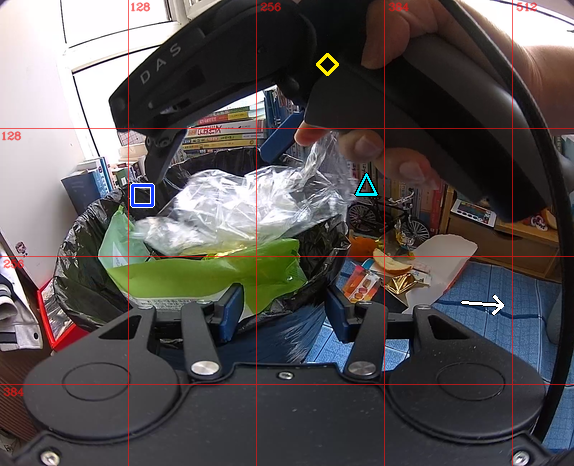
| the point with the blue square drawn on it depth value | 13 in |
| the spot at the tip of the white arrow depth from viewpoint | 12 in |
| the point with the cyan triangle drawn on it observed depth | 20 in |
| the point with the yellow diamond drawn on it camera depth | 4 in |
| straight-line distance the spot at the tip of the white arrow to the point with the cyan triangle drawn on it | 13 in |
